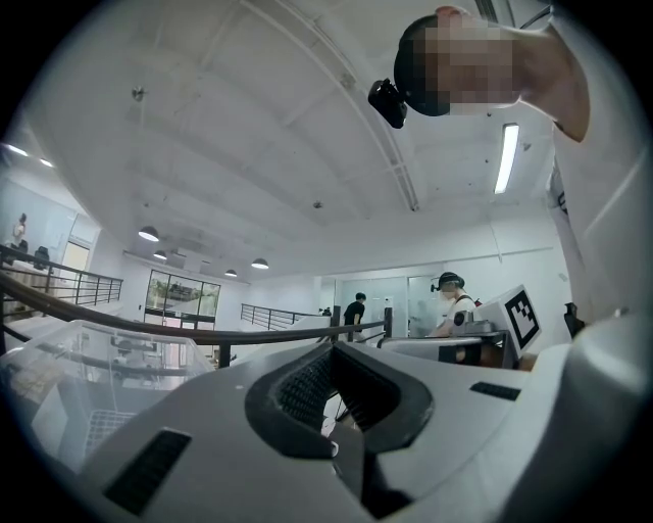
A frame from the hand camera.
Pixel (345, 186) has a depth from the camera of 293.9 cm.
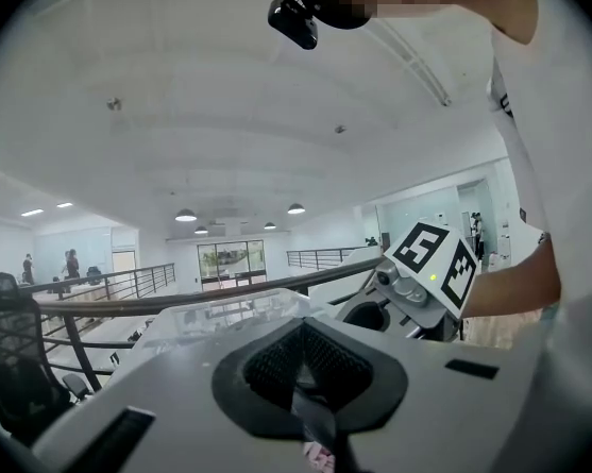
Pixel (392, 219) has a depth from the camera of 464.0 cm.
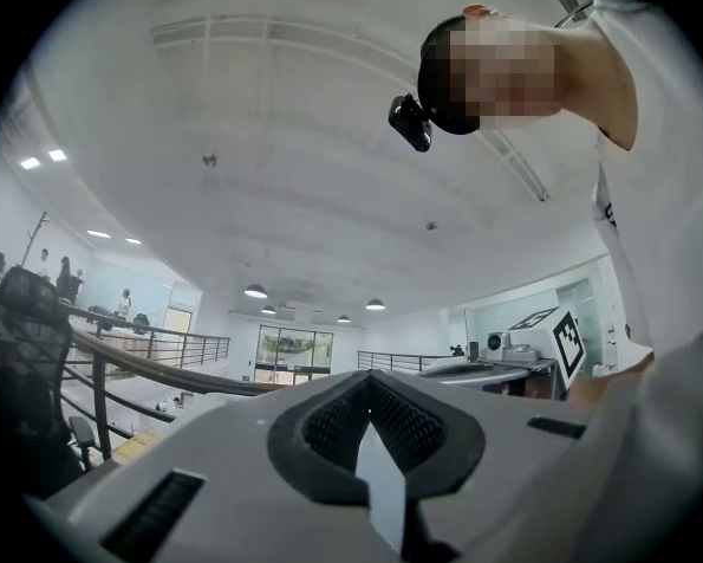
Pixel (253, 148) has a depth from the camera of 208.2 cm.
